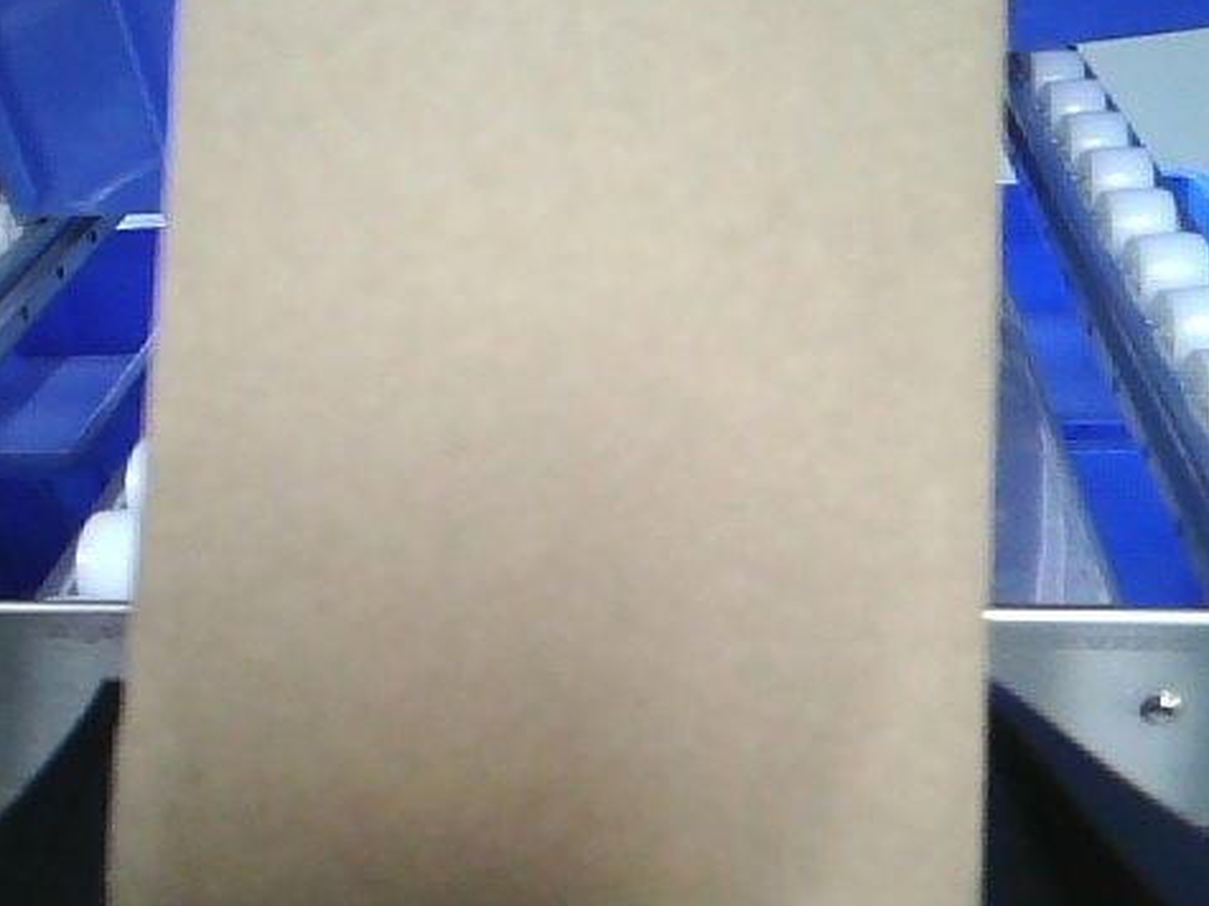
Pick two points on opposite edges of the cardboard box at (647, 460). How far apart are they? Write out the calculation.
True size ≈ 5.4 cm
Edge pixels: (152, 445), (991, 471)
Size in pixels = sqrt((991 - 152)^2 + (471 - 445)^2) = 839 px
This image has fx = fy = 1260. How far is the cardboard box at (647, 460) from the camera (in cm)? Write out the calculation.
Distance = focal length * true size / size in pixels = 1260 * 5.4 / 839 = 8.1 cm
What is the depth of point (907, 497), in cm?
8.0
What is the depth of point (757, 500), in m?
0.079
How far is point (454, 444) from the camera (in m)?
0.081
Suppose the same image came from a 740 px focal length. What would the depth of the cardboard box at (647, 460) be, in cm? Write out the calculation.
Distance = focal length * true size / size in pixels = 740 * 5.4 / 839 = 4.8 cm
